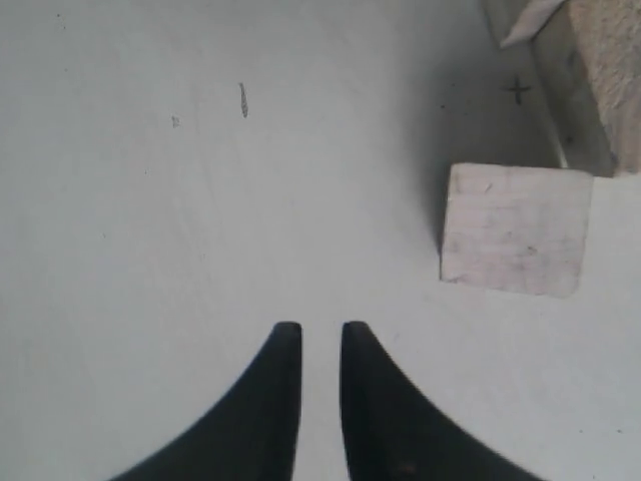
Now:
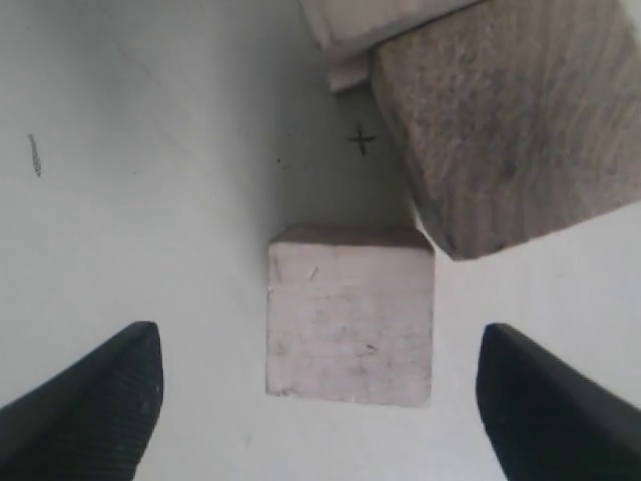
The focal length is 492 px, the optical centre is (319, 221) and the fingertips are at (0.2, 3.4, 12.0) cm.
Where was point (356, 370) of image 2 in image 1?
[516, 266]
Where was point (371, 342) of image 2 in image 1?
[531, 244]
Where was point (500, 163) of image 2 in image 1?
out of view
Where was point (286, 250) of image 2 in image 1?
[467, 168]
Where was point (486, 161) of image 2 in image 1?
out of view
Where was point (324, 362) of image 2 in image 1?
[490, 258]
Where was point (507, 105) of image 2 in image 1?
out of view
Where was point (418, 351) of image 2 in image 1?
[571, 253]
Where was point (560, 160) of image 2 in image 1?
out of view
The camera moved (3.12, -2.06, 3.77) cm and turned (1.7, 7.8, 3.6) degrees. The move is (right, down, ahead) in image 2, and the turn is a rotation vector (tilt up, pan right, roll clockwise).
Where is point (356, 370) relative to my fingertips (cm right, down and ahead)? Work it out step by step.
Same point in image 1: (516, 266)
Lens distortion: small
Corrected for the turn = (516, 266) rotated by (-1.7, -7.8, -3.6) degrees = (445, 269)
Shift in y = 269 − 370 = -101 px
Pixels from centre = 269 − 221 = 48 px
Depth = (focal length × move down − pixels from centre × move ahead) / shift = (492 × (-2.06) − 48 × 3.77) / (-101) = (-1013.52 − 180.96) / (-101) = -1194.48 / (-101) = 11.8 cm
Right of the camera = (x − centre x) × depth / focal length = (356 − 319) × 11.8 / 492 = 0.9 cm
Down from the camera = (y − centre y) × depth / focal length = (370 − 221) × 11.8 / 492 = 3.6 cm
Offset = (right, down, depth) − fingertips = (0.9, 3.6, 11.8) − (0.2, 3.4, 12.0) = (0.7, 0.2, -0.2) cm
Between the fingers? yes
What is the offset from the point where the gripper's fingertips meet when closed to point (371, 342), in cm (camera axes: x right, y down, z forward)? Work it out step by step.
Same point in image 1: (531, 244)
Lens distortion: small
Corrected for the turn = (531, 244) rotated by (-1.7, -7.8, -3.6) degrees = (457, 247)
Shift in y = 247 − 342 = -95 px
Pixels from centre = 247 − 221 = 26 px
Depth = (focal length × move down − pixels from centre × move ahead) / shift = (492 × (-2.06) − 26 × 3.77) / (-95) = (-1013.52 − 98.02) / (-95) = -1111.54 / (-95) = 11.7 cm
Right of the camera = (x − centre x) × depth / focal length = (371 − 319) × 11.7 / 492 = 1.2 cm
Down from the camera = (y − centre y) × depth / focal length = (342 − 221) × 11.7 / 492 = 2.9 cm
Offset = (right, down, depth) − fingertips = (1.2, 2.9, 11.7) − (0.2, 3.4, 12.0) = (1.0, -0.5, -0.3) cm
Between the fingers? yes
